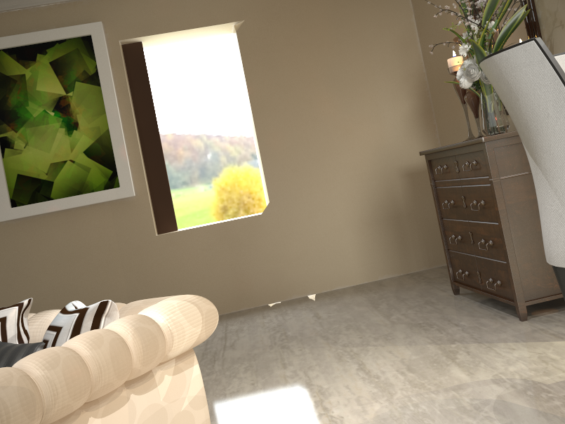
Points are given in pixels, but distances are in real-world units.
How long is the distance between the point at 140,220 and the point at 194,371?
274cm

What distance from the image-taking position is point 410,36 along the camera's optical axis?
4345 mm

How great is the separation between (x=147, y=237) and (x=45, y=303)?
776 mm

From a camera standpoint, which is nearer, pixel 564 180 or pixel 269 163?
pixel 564 180

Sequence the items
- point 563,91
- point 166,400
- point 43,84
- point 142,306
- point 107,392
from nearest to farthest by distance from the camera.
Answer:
1. point 563,91
2. point 107,392
3. point 166,400
4. point 142,306
5. point 43,84

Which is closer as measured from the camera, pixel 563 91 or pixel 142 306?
pixel 563 91

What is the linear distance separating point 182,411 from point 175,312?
0.23 meters

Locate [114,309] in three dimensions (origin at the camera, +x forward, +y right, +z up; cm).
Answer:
(146, -39, -22)

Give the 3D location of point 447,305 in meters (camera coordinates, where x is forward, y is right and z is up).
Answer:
(3.24, 0.85, -0.48)

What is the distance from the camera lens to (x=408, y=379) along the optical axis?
2279mm

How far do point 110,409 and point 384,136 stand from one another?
132 inches

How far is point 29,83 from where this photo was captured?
4031 mm

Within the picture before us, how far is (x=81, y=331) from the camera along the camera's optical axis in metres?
1.44

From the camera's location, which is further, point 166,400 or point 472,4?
point 472,4

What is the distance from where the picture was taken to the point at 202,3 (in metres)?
4.18

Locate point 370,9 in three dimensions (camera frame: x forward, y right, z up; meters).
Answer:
(4.31, 0.63, 1.43)

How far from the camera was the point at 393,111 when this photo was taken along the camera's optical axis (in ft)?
14.2

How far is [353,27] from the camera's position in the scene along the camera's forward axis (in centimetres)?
430

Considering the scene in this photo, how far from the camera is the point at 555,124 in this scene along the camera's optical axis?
1.05m

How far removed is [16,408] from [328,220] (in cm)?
334

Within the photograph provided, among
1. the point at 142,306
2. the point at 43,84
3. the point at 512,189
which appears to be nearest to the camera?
the point at 142,306

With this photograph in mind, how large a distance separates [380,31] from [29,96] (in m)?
2.42

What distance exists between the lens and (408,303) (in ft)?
11.4
